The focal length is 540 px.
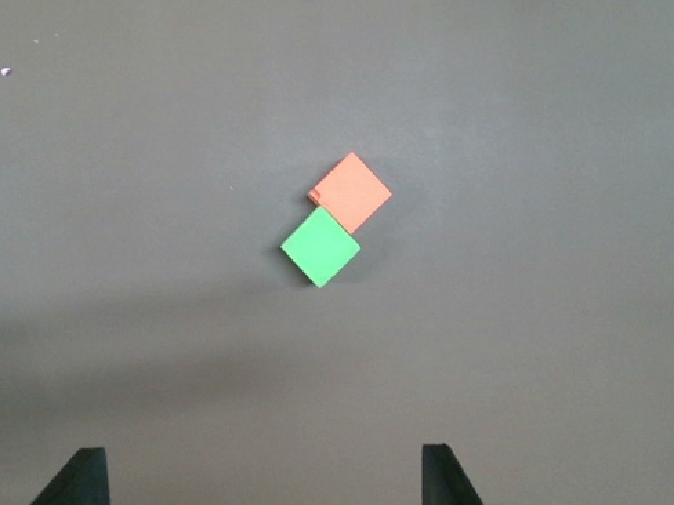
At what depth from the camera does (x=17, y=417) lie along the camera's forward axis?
1.884 ft

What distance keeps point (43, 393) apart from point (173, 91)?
368 mm

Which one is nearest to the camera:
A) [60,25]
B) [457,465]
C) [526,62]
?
[457,465]

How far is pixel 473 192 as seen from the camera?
612 mm

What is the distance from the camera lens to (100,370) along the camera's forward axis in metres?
0.581

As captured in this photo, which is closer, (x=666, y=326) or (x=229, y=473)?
(x=229, y=473)

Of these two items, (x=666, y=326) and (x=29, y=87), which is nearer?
(x=29, y=87)

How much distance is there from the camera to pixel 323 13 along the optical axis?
0.584 meters

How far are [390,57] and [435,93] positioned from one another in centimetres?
6.4

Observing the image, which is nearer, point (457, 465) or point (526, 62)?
point (457, 465)

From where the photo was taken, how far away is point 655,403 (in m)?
0.648

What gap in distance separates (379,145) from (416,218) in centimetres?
9.1

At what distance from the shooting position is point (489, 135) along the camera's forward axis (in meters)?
0.610

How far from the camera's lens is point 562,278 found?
0.628m

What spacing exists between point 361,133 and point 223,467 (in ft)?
1.343

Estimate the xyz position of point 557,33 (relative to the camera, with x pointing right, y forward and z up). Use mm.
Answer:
(244, 611, 244)

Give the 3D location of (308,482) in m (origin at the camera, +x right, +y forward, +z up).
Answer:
(-0.033, 0.612, -0.266)

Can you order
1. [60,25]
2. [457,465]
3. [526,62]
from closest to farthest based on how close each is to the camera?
[457,465]
[60,25]
[526,62]

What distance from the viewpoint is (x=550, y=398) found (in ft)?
2.083

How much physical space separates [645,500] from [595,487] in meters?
0.063

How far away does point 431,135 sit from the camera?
0.603 meters

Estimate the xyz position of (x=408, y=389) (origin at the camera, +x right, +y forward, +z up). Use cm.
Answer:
(8.1, 61.7, -15.7)

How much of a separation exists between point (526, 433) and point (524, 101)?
0.382m
